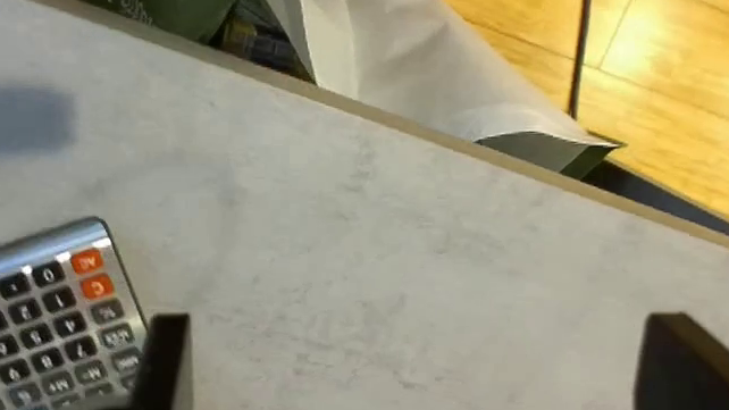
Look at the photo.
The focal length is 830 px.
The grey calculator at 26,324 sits 0.376 meters from the camera.
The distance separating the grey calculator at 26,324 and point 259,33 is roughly 0.544 meters.
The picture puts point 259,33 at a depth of 0.865 meters.
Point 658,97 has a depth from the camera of 1.393 meters.
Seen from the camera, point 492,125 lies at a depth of 0.822 meters.
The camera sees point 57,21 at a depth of 0.349 meters.
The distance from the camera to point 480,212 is 0.442 meters.
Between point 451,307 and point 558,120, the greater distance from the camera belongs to point 558,120.
